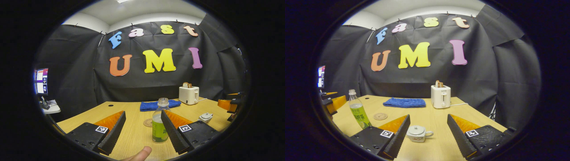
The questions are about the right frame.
Report the depth value at the small white lidded teapot located at 418,133.
0.167m.
Tell me the distance from the viewpoint to the spot at 394,66.
0.765m.
How far is the small white lidded teapot located at 418,133 to the spot at 369,104?
0.589m.
How far off is the spot at 453,39 from whoever took this picture?
0.690m.
Need depth of the spot at 476,99 from the camera.
0.649m.
Checking: how far is the spot at 461,88 from my camera right now?
0.725m.
Depth of the spot at 469,48 from the viewer?
0.646m.
When you look at this photo, can you tell me which of the two, the spot at 392,52 or the spot at 369,104, is positioned farther away from the camera that took it?
The spot at 392,52.
